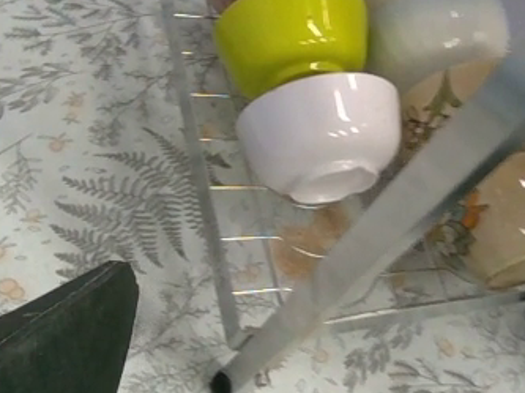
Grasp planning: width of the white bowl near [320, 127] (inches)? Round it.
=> Around 4 inches across.
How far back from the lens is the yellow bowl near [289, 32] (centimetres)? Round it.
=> It's 44 centimetres away.
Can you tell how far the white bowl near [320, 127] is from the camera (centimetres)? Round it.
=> 42 centimetres or so.
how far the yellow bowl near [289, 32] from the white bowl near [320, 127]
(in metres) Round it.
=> ~0.07 metres
